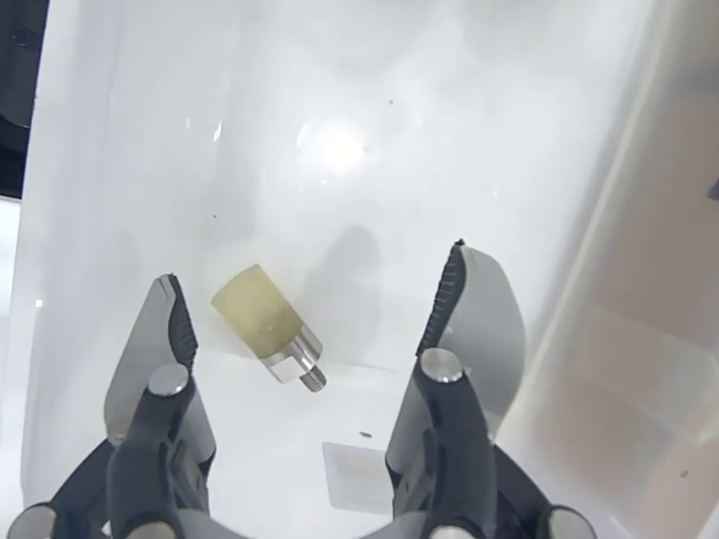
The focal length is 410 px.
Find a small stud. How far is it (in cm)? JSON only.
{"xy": [265, 336], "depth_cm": 18.0}
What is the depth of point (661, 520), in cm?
12.5
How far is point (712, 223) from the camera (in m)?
0.130
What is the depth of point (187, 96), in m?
0.160
